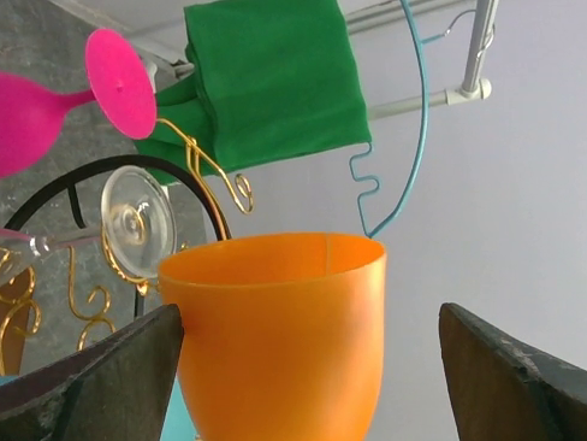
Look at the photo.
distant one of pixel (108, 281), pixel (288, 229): pixel (288, 229)
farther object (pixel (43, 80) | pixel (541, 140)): pixel (541, 140)
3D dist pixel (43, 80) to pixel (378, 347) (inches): 24.8
